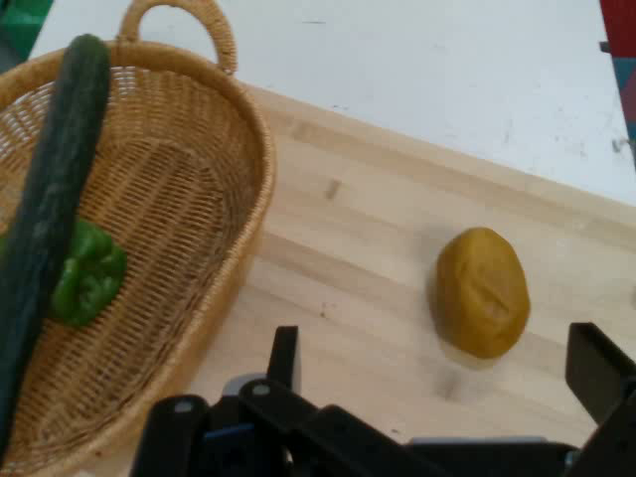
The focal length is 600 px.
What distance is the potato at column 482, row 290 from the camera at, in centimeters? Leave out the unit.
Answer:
39.9
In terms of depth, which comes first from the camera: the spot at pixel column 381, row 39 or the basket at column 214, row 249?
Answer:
basket at column 214, row 249
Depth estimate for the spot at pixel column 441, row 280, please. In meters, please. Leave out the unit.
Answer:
0.427
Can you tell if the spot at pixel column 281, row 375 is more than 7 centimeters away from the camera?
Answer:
yes
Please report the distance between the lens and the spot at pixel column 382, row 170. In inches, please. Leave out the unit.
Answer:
20.5
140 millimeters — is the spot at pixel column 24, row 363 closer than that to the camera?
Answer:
no
